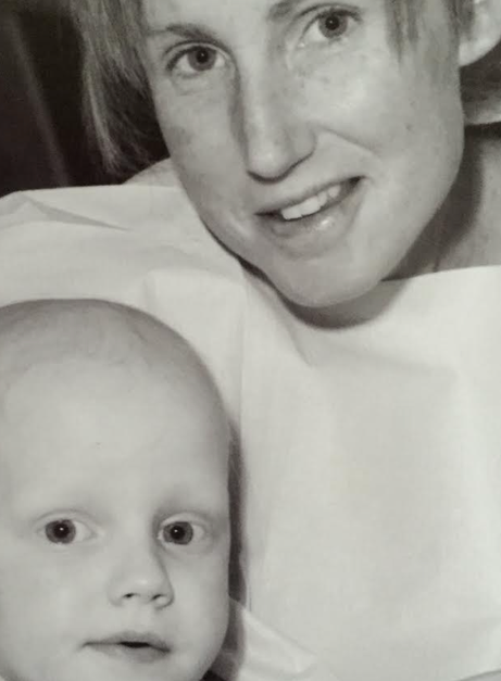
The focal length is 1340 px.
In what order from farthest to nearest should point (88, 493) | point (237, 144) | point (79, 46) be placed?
point (79, 46) > point (237, 144) > point (88, 493)

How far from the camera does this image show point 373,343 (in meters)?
0.83

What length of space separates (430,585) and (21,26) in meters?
0.49

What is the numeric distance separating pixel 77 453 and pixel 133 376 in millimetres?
52

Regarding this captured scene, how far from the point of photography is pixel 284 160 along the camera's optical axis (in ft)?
2.43

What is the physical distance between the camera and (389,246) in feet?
2.62

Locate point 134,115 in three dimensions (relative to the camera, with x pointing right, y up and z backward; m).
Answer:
(-0.08, 0.15, -0.92)

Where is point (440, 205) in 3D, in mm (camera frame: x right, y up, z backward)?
(118, 84, -840)

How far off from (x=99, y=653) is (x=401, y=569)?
0.21 m

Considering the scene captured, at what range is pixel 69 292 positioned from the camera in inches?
34.3

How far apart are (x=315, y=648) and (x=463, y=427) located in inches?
6.2

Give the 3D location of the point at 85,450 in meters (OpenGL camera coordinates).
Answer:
(-0.08, -0.05, -0.65)

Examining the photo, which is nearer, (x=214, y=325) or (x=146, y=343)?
(x=146, y=343)

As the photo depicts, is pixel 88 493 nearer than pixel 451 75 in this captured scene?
Yes

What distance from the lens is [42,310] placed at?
0.70m

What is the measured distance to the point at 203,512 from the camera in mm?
683

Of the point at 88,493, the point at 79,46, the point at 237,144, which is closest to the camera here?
the point at 88,493

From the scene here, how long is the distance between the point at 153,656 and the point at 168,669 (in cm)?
1

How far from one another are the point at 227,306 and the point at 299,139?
0.16 m

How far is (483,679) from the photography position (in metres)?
0.64

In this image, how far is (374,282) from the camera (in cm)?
81

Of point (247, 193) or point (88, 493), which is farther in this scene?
point (247, 193)

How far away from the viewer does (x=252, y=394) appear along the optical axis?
2.82ft
